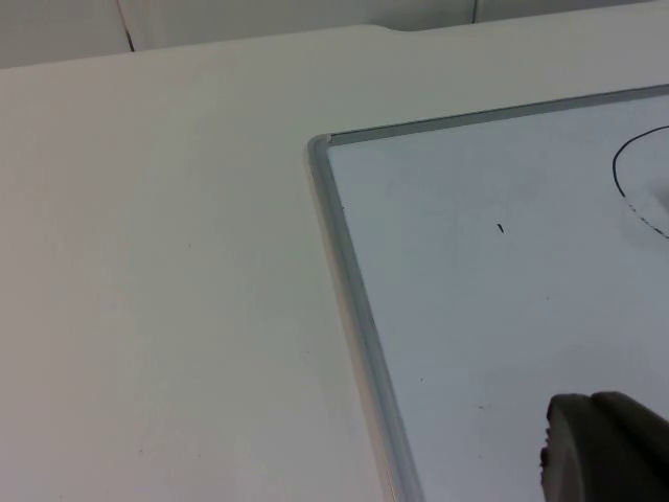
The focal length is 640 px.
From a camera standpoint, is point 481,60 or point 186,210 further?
point 481,60

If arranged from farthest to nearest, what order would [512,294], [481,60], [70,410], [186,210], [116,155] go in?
[481,60]
[116,155]
[186,210]
[512,294]
[70,410]

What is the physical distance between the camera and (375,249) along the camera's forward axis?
1.666 ft

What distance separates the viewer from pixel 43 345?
0.453 meters

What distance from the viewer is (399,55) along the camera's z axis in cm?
69.6

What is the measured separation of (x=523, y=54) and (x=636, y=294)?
331 mm

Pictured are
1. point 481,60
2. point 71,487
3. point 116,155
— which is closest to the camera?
point 71,487

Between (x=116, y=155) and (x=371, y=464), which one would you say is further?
(x=116, y=155)

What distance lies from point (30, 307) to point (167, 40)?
0.374 meters

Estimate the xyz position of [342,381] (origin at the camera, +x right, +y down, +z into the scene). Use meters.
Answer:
(0.002, 0.080, 0.431)

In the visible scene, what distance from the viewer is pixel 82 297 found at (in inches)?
18.93

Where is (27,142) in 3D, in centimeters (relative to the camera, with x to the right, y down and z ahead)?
(-29.0, -11.1, 60.4)

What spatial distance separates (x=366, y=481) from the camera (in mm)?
386

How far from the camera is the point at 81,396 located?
426 millimetres

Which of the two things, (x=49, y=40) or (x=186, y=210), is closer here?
(x=186, y=210)

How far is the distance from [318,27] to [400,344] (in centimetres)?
44.4

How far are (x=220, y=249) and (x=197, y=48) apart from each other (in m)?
0.305

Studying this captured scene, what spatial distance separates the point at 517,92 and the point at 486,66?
0.053 m

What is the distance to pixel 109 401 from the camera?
424 mm

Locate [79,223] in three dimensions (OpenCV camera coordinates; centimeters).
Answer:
(-21.3, -3.2, 53.3)

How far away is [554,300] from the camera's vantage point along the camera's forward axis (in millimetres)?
471

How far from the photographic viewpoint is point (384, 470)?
39.1cm

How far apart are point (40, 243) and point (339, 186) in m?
0.248
